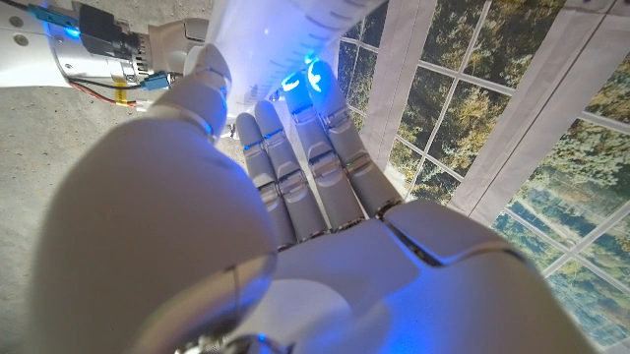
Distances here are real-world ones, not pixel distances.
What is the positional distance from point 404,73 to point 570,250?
1.632 ft

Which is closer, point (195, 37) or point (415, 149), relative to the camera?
point (195, 37)

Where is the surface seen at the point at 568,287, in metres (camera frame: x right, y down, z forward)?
(0.479, 0.180, 0.410)

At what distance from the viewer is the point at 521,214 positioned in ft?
1.48

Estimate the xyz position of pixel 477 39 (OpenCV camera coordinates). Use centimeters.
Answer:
(34.6, -27.0, 45.5)

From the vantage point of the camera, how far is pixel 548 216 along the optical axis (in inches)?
16.30

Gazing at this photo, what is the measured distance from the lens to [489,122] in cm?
46.9

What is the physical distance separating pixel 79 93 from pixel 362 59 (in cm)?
82.3

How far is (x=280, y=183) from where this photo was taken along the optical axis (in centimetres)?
11.4

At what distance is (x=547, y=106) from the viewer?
1.265ft

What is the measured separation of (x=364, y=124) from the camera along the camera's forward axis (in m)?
0.81

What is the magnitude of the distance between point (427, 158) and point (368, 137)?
0.798 ft

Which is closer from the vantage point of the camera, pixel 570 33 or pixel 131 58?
pixel 131 58

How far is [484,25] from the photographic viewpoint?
0.44 metres

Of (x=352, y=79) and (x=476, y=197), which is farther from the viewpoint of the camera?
(x=352, y=79)

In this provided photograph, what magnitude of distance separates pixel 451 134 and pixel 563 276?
1.071ft

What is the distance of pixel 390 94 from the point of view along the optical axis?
0.68m

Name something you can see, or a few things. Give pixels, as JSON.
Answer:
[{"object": "pale barrel", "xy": [285, 39]}]
